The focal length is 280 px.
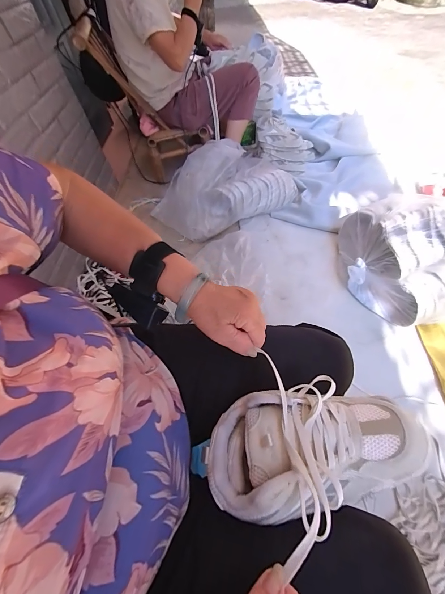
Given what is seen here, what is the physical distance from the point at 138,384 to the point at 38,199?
20.1cm

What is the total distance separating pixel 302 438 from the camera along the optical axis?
297 millimetres

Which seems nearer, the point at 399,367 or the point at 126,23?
the point at 399,367

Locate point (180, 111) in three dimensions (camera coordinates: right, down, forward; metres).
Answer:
(-0.169, -0.774, 1.091)

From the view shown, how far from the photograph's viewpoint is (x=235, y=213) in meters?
1.059

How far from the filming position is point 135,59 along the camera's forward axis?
0.966 meters

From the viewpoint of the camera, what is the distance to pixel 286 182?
1.080 metres

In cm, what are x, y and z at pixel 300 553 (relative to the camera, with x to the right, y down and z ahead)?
(6.3, 19.4, 23.8)

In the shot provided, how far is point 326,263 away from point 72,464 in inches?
36.95

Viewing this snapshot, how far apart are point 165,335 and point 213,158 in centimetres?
82.1

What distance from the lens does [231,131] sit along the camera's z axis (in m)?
1.346

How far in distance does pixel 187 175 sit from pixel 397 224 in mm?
776

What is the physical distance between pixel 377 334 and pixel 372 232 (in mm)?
330

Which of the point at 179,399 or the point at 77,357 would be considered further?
the point at 179,399

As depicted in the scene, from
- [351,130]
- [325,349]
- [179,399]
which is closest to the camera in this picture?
[179,399]

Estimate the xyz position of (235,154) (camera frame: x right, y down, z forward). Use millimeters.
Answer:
(61, -594, 1086)

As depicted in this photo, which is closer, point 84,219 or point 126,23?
point 84,219

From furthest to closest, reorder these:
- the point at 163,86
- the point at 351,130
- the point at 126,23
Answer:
the point at 351,130 → the point at 163,86 → the point at 126,23

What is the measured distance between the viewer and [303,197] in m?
1.109

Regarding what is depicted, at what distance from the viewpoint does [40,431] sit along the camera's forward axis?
0.621ft

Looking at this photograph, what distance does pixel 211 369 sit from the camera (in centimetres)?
44.8

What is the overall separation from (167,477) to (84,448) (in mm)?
115

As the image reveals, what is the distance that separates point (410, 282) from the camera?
0.755 m
